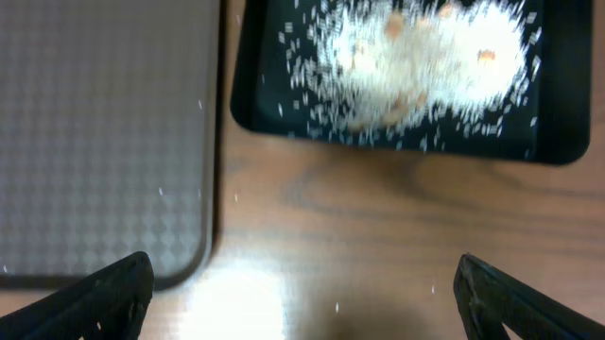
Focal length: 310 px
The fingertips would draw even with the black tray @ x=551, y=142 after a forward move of 0.167 m.
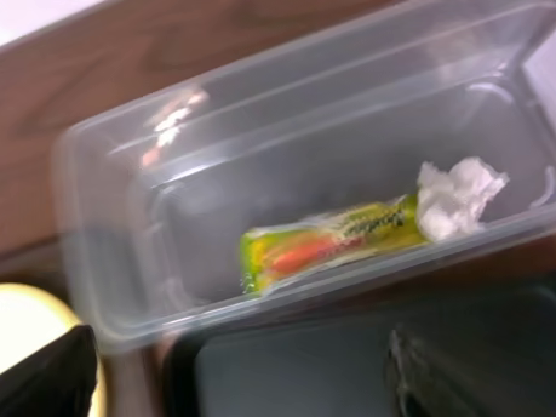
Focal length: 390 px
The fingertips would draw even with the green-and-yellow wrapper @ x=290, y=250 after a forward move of 0.156 m.
